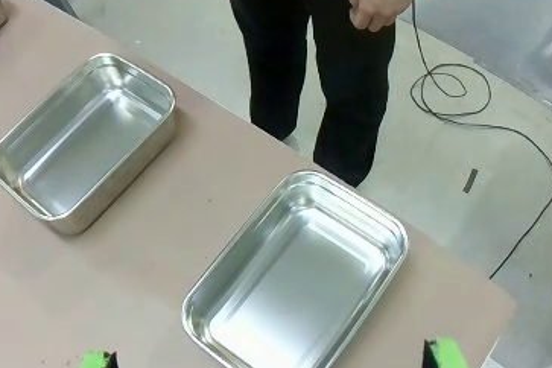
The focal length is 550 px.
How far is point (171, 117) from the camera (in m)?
0.544
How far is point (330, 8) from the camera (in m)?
0.884
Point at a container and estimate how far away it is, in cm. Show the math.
Location: (87, 140)
Edges: (22, 205), (151, 76)
Size in pixels = sqrt((151 - 22)^2 + (205 - 76)^2) = 182 px
Real size ≈ 19.3 cm
Depth = focal length * real size / size in pixels = 550 * 19.3 / 182 = 58.3 cm
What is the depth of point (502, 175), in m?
1.527
